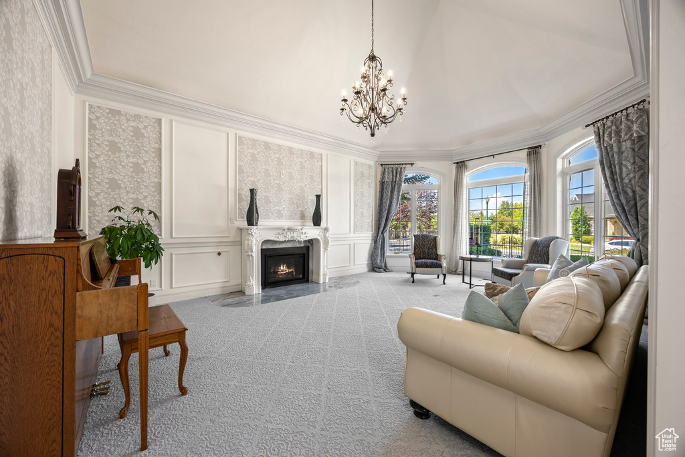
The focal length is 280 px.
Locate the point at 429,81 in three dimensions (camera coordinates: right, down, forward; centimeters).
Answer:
(168, -283, 541)

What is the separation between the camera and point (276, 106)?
4848 mm

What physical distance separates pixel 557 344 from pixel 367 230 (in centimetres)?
564

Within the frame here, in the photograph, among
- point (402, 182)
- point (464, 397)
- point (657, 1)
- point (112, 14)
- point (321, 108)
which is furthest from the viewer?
point (402, 182)

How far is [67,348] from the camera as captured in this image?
119 centimetres

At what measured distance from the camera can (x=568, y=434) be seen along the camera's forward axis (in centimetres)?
110

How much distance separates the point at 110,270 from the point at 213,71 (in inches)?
127

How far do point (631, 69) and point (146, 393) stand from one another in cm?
583

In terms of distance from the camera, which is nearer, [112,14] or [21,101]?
[21,101]

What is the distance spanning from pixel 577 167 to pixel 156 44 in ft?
21.2

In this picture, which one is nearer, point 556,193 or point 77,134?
point 77,134

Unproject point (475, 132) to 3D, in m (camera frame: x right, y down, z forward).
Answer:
(2.89, -2.09, 6.09)

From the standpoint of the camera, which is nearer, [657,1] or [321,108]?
[657,1]

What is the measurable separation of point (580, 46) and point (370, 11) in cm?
282

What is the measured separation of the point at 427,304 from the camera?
404 cm

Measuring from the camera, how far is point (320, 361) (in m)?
2.35

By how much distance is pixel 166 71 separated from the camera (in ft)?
12.5

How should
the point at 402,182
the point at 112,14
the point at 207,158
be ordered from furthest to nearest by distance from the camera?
1. the point at 402,182
2. the point at 207,158
3. the point at 112,14

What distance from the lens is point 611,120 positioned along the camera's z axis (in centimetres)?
386

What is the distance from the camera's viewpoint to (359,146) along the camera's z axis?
634 centimetres

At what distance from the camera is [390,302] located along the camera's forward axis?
415cm

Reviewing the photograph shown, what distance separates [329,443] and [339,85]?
5146 millimetres

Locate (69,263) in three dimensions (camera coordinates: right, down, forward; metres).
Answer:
(-1.15, 0.15, 1.18)
